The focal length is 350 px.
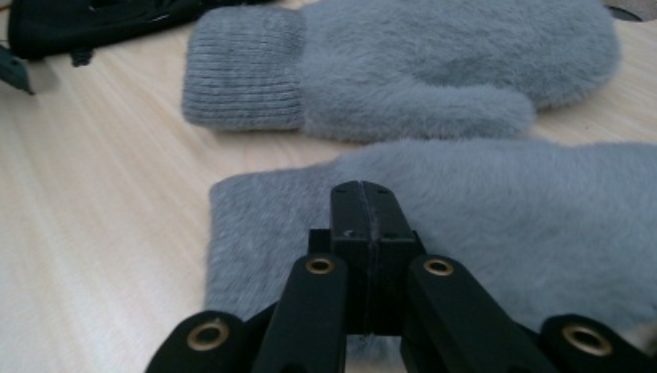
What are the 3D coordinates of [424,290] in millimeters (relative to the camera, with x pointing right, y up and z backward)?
(18, -19, -65)

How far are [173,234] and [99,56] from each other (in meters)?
0.160

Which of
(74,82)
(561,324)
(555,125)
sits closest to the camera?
(561,324)

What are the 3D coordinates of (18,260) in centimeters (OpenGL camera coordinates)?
(-15.0, -3.6, -16.6)

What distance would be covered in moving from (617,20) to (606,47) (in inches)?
3.26

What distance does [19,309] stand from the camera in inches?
6.04

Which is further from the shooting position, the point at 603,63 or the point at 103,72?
the point at 103,72

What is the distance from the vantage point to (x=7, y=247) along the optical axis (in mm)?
169

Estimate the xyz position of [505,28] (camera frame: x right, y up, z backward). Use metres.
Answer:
(0.089, 0.079, -0.173)

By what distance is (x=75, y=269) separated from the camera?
0.162 meters

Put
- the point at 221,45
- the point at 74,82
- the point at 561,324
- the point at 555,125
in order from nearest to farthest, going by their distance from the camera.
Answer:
the point at 561,324
the point at 221,45
the point at 555,125
the point at 74,82

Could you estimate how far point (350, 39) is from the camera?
0.570 feet

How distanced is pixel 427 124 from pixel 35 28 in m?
0.272

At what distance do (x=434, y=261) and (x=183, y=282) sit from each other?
124mm

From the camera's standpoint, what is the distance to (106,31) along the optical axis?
0.782 feet

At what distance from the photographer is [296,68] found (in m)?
0.169

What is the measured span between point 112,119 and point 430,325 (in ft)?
0.725

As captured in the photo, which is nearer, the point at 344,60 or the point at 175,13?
the point at 344,60

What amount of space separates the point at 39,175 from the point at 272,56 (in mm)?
148

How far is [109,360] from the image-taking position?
14.1 cm

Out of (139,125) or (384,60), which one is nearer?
(384,60)

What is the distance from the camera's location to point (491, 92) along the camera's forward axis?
0.557 ft

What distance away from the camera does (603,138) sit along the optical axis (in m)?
0.185
